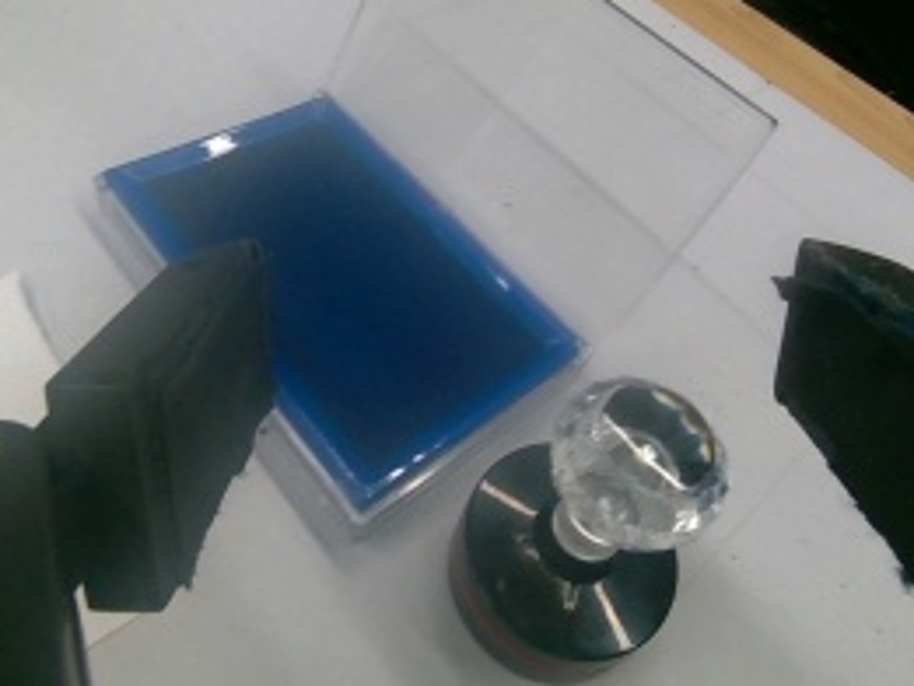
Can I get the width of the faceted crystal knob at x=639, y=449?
3.3 cm.

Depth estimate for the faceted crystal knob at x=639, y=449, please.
14.0 cm.

